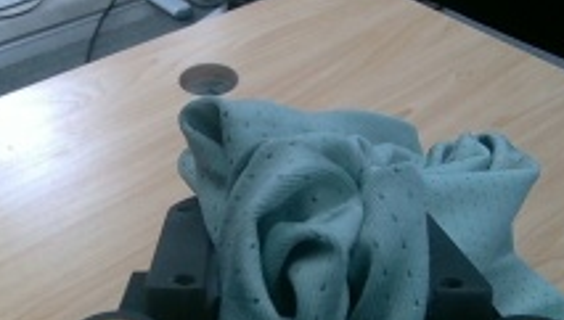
| depth of point (215, 9) | 191.0 cm. |
| Euclidean point (414, 199)–point (488, 1) | 121.6 cm. |
| estimated depth of point (358, 197) | 8.8 cm. |
| more remote of point (488, 1) and point (337, 199) | Point (488, 1). |
| point (414, 199) depth | 8.7 cm. |
| nearest to cam (point (451, 204)|point (475, 83)) | Point (451, 204). |
| est. distance point (475, 83) to point (337, 199) | 43.9 cm. |
